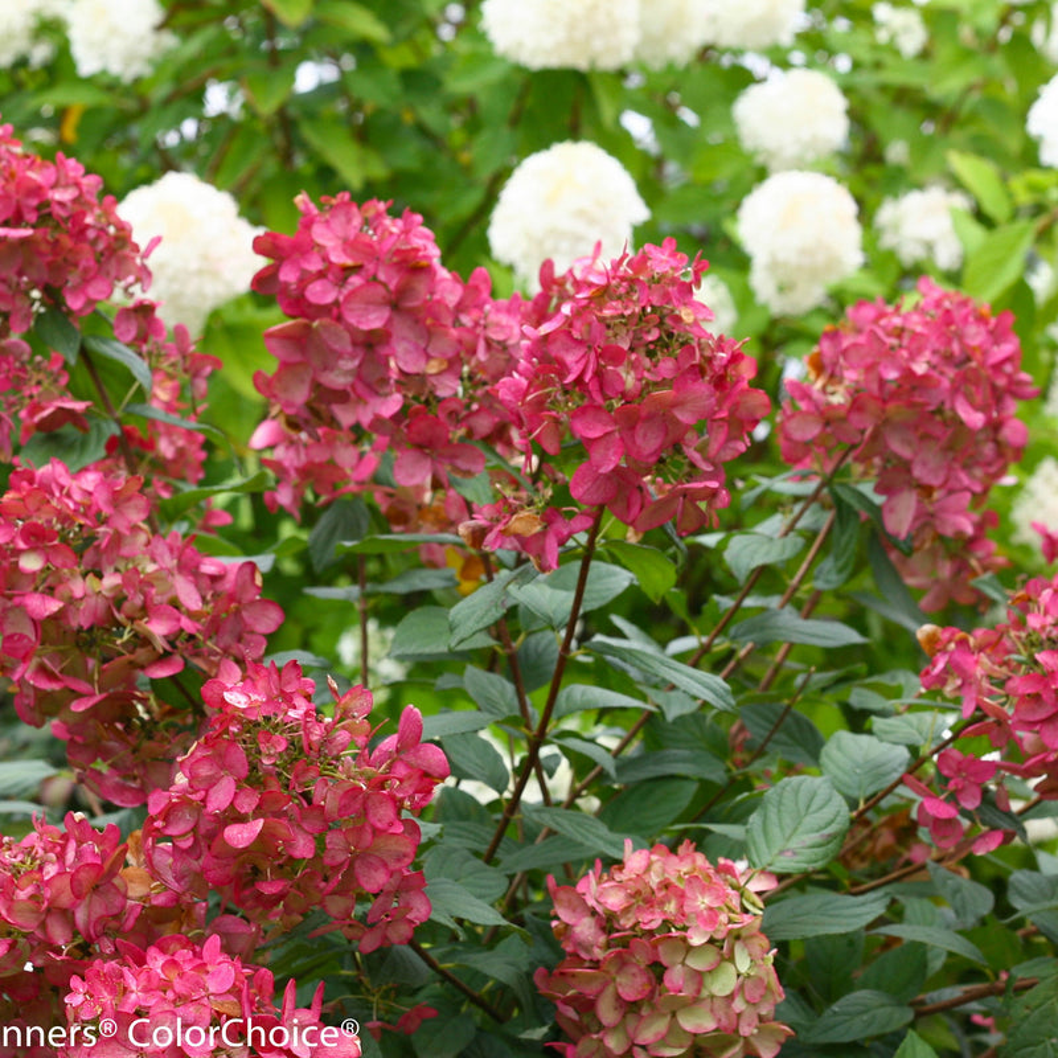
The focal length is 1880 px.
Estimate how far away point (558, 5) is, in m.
1.678
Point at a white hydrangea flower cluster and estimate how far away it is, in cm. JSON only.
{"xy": [564, 209], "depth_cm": 155.5}
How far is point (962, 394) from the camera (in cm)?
113.8
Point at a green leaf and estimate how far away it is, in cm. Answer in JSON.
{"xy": [667, 669], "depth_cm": 95.6}
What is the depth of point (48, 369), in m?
1.131
